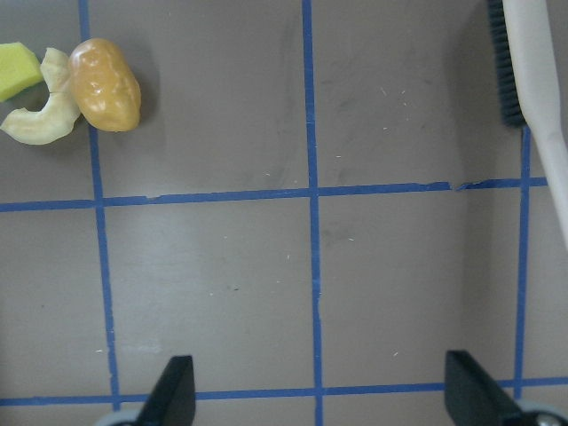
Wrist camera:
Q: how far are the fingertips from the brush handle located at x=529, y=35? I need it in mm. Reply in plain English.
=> Straight-line range from the fingertips to the brush handle located at x=529, y=35: 395 millimeters.
